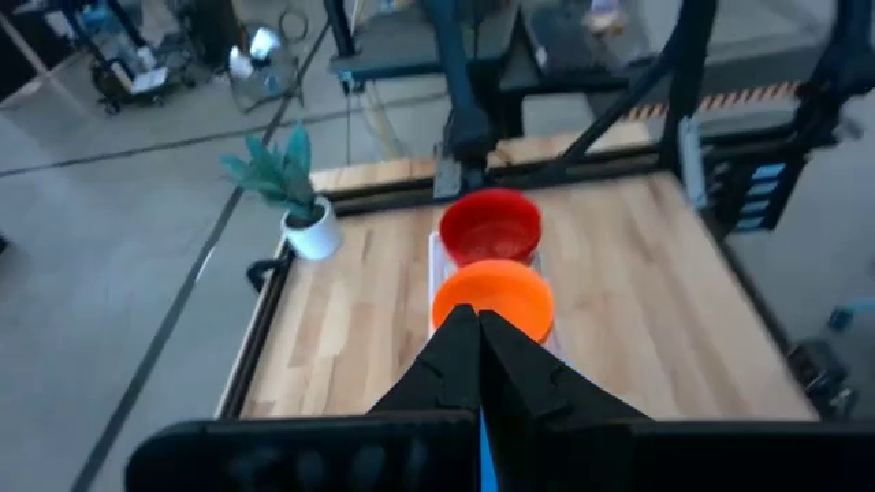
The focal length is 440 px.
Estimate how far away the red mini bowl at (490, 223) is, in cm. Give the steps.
Real size ≈ 12.3 cm
Edge pixels: (439, 228), (540, 226)
Size in pixels = √((540 - 439)² + (228 - 226)²) = 101 px
Distance from the camera = focal length · real size / size in pixels = 440 · 12.3 / 101 = 53.6 cm
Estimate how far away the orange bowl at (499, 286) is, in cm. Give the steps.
Real size ≈ 11.4 cm
Edge pixels: (440, 288), (552, 305)
Size in pixels = √((552 - 440)² + (305 - 288)²) = 113 px
Distance from the camera = focal length · real size / size in pixels = 440 · 11.4 / 113 = 44.4 cm
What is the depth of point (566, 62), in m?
1.00
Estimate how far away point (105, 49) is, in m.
4.03
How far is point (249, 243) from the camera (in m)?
2.29
